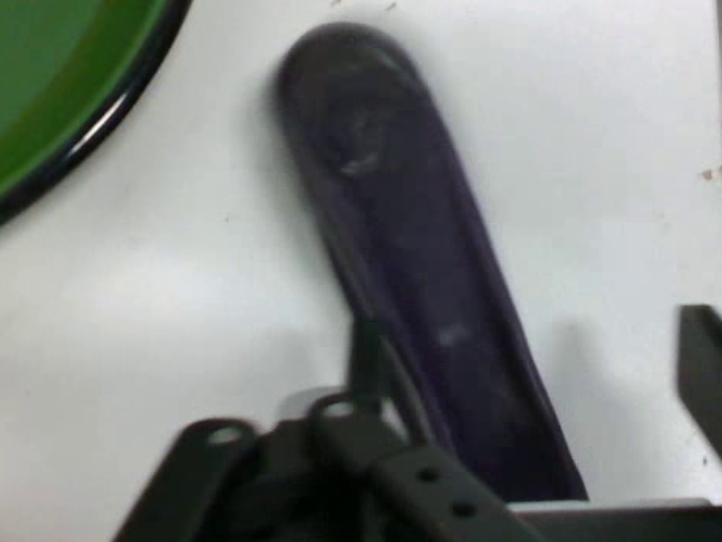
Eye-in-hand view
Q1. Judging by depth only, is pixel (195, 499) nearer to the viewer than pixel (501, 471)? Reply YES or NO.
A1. YES.

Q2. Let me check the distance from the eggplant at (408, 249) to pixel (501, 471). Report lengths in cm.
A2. They're about 6.1 centimetres apart.

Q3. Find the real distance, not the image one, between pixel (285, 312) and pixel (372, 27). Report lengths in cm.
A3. Around 8.3 centimetres, point to point.

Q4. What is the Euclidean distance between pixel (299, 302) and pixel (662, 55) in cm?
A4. Estimated: 12.1 centimetres.

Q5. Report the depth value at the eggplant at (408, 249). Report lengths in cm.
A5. I'd say 23.5 centimetres.

